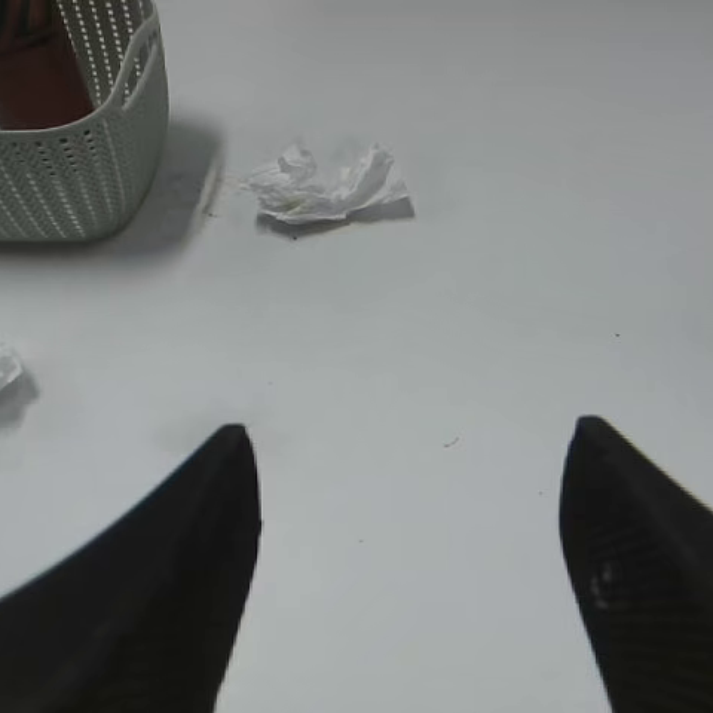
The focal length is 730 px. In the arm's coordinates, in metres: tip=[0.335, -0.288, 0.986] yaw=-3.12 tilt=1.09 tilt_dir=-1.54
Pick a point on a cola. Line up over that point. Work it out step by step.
Cola: pixel (37, 67)
Where the gripper would land: below the image
Offset right in the image ≈ -0.194 m
Offset up in the image ≈ 0.297 m
Image right, in the arm's axes = (cos(yaw), sin(yaw)) = (cos(-3.12), sin(-3.12)) = (-1.000, -0.022)
Image up, in the arm's axes = (-sin(yaw), cos(yaw)) = (0.022, -1.000)
Move = offset right × image right + offset up × image up = -0.194 × (-1.000, -0.022) + 0.297 × (0.022, -1.000) = (0.201, -0.293) m
Target = tip + move = (0.335, -0.288) + (0.201, -0.293) = (0.536, -0.581) m
Distance to move = √(0.201² + (-0.293)²) = 0.355 m
Lined up to begin with (within 0.02 m)? 0.355 ≥ 0.02, so no
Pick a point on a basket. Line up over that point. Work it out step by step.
Basket: pixel (79, 165)
Where the gripper would land: below the image
Offset right in the image ≈ -0.166 m
Offset up in the image ≈ 0.244 m
Image right, in the arm's axes = (cos(yaw), sin(yaw)) = (cos(-3.12), sin(-3.12)) = (-1.000, -0.022)
Image up, in the arm's axes = (-sin(yaw), cos(yaw)) = (0.022, -1.000)
Move = offset right × image right + offset up × image up = -0.166 × (-1.000, -0.022) + 0.244 × (0.022, -1.000) = (0.171, -0.240) m
Target = tip + move = (0.335, -0.288) + (0.171, -0.240) = (0.506, -0.528) m
Distance to move = √(0.171² + (-0.240)²) = 0.295 m
Lined up to begin with (within 0.02 m)? 0.295 ≥ 0.02, so no
